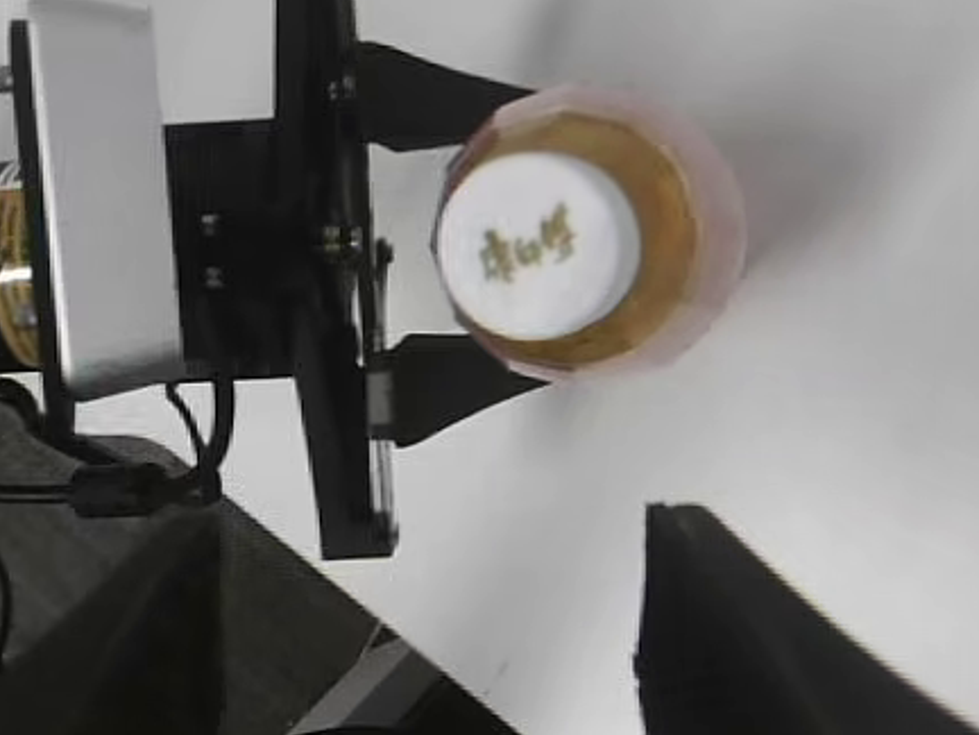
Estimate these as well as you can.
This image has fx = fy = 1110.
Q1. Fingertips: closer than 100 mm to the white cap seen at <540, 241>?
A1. Yes.

